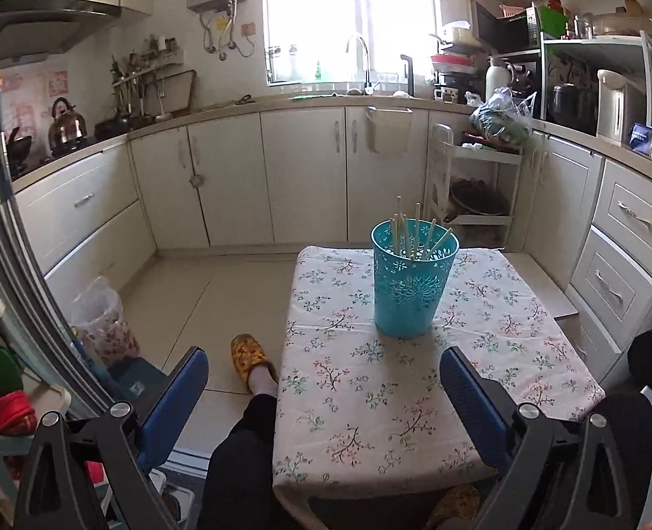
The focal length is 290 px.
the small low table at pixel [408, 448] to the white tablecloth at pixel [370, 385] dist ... 11.0 cm
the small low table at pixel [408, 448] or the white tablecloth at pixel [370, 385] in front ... the small low table
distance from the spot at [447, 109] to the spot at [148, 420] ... 138.3 cm
